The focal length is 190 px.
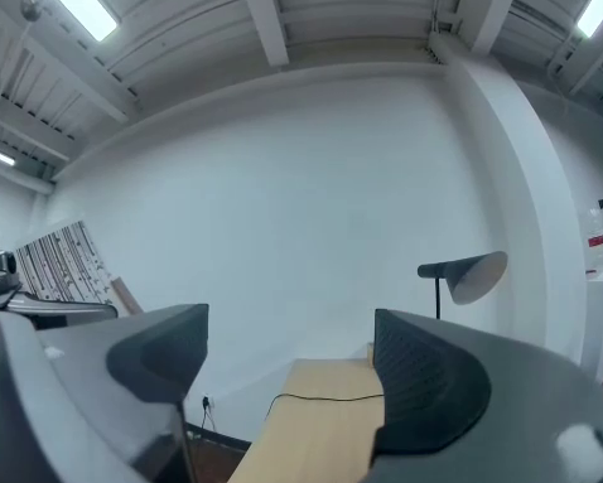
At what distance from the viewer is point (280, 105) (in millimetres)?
1148

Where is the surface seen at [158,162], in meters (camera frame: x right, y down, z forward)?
(-1.186, -0.636, 1.255)

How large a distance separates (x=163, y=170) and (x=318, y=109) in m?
1.27

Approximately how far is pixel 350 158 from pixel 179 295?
1329mm

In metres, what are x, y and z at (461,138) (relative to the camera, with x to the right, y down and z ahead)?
(1.050, -0.634, 0.933)

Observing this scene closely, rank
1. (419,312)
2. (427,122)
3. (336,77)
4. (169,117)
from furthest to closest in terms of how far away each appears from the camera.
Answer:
(169,117) → (336,77) → (427,122) → (419,312)

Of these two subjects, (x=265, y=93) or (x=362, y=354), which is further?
(x=265, y=93)

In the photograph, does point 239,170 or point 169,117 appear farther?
point 169,117

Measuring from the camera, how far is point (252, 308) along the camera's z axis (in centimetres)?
98.7

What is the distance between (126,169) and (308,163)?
1.74m

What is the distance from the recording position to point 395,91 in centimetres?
103.8

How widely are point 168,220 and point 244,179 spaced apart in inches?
24.54

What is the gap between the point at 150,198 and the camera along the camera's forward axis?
1208 millimetres

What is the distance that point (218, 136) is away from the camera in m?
1.19

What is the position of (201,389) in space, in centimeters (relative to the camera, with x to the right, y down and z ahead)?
(-60.1, 94.0, 96.3)

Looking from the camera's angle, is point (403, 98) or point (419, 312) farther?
point (403, 98)

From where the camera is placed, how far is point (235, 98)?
4.012ft

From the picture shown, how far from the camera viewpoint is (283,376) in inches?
36.06

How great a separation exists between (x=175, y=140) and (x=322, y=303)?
1633 mm

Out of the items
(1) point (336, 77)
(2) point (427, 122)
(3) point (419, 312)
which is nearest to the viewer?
(3) point (419, 312)

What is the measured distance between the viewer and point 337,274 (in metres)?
0.95

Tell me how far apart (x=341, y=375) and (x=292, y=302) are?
1.339ft

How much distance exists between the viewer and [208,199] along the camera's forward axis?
3.676ft
